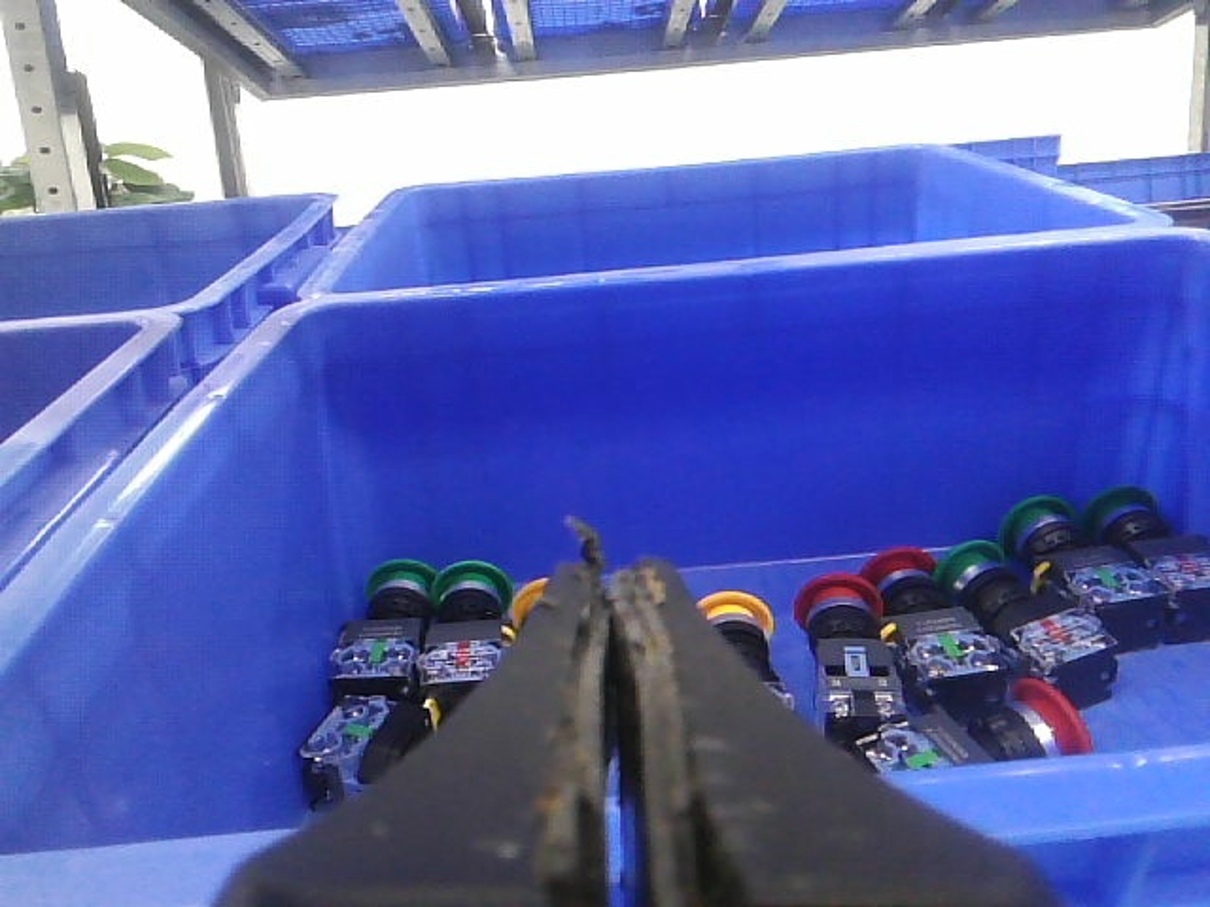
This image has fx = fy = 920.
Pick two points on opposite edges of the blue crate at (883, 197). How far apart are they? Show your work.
Physical size ≈ 42.3 cm
Opposite edges: (341, 243), (1062, 183)
Size in pixels = √((1062 − 341)² + (243 − 183)²) = 723 px
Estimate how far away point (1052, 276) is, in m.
0.427
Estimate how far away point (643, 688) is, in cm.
9.0
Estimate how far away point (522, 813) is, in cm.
6.3
